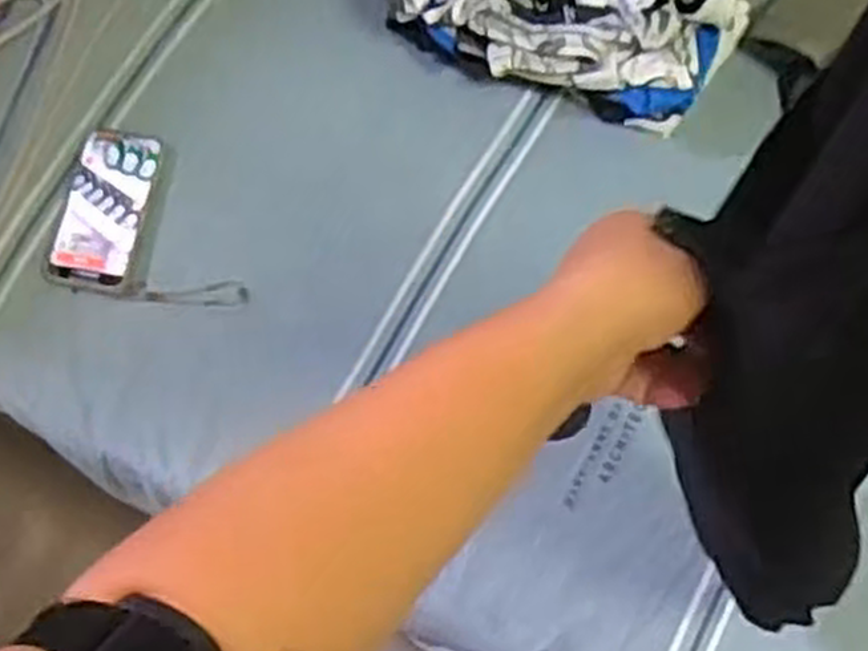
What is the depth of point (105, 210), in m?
0.932
